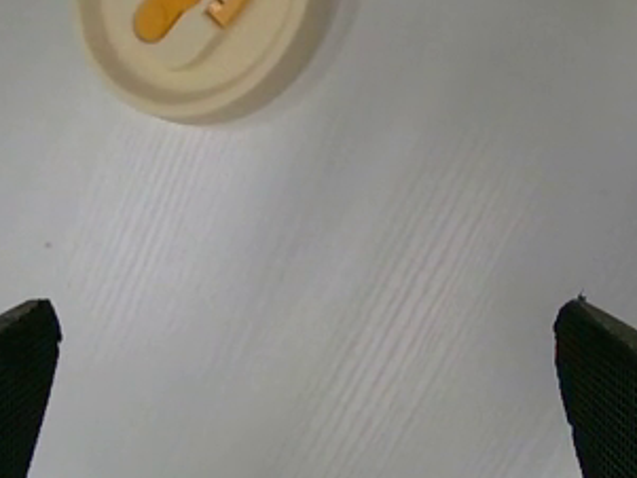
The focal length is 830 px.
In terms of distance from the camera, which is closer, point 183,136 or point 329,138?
point 329,138

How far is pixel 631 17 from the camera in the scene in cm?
29.0

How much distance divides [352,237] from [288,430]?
82 millimetres

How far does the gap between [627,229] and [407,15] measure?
11.5cm

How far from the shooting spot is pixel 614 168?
0.29m

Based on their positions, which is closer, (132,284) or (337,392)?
(337,392)

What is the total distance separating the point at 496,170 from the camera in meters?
0.31

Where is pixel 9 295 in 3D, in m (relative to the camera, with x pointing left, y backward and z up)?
(0.145, -0.391, -0.026)

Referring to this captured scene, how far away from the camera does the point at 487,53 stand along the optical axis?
1.013 ft

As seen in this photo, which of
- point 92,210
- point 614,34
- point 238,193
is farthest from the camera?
point 92,210

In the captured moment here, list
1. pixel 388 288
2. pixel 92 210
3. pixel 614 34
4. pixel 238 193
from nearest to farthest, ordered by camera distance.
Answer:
pixel 614 34, pixel 388 288, pixel 238 193, pixel 92 210

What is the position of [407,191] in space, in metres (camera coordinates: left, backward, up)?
(-0.034, -0.320, 0.019)

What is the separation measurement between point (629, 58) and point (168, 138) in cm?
19.0

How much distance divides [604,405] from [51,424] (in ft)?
1.01

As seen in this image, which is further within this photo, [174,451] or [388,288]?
[174,451]

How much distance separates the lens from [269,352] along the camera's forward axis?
0.34 m

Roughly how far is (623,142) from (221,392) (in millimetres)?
187

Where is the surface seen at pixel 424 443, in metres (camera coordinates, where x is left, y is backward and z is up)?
(-0.040, -0.317, -0.077)

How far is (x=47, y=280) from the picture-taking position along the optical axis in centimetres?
38.3

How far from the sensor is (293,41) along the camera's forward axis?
12.65 inches

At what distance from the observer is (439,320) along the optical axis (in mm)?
315

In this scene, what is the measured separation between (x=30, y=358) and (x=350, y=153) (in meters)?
0.21

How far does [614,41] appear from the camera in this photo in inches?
11.49
